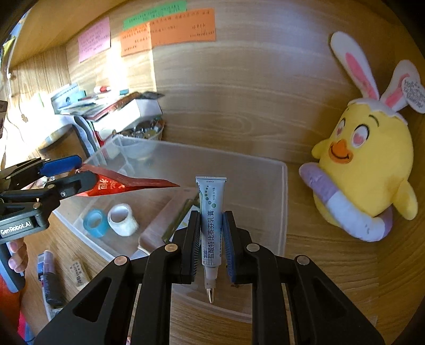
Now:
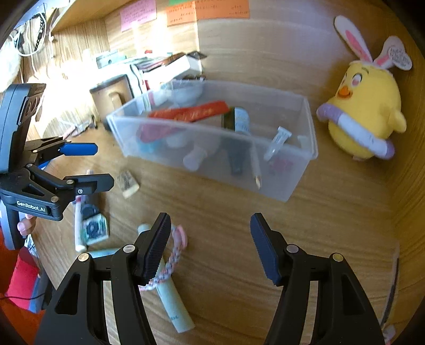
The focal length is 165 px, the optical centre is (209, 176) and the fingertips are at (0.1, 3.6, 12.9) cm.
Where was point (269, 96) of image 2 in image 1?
[238, 160]
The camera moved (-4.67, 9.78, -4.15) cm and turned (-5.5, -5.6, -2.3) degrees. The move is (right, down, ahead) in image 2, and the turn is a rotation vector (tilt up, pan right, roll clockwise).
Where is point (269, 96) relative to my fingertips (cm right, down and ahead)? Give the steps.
Same point in image 1: (238, 160)
Lens distortion: too large to triangulate
Depth by eye ≈ 23.1 cm
Right of the camera ≈ 9.7 cm
Down from the camera ≈ -13.0 cm
From the fingertips = (right, down, depth) − fingertips = (9.7, -13.0, 23.1) − (0.1, 3.6, 12.9) = (9.6, -16.6, 10.2) cm
Between the fingers? no
